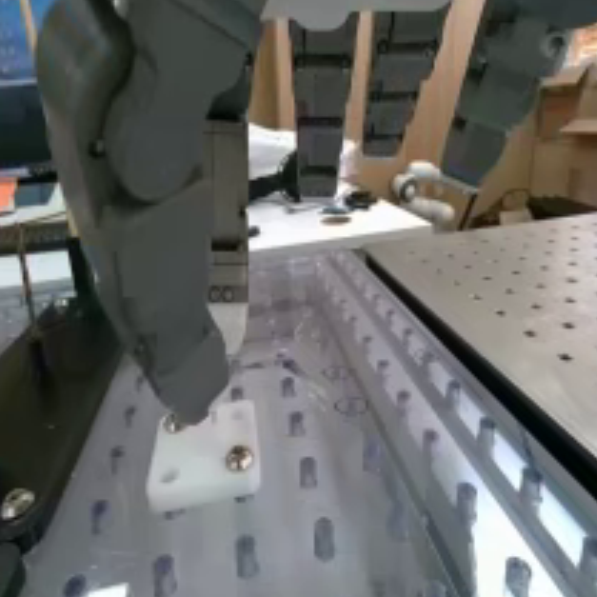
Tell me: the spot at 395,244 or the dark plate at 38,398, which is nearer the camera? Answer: the dark plate at 38,398
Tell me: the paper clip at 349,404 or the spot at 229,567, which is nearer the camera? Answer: the spot at 229,567
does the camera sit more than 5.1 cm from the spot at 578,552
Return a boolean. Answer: true
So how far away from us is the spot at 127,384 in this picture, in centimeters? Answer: about 20.1 cm
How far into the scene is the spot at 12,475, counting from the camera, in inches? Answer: about 5.5 in
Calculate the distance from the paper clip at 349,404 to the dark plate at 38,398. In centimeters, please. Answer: about 14.4 cm
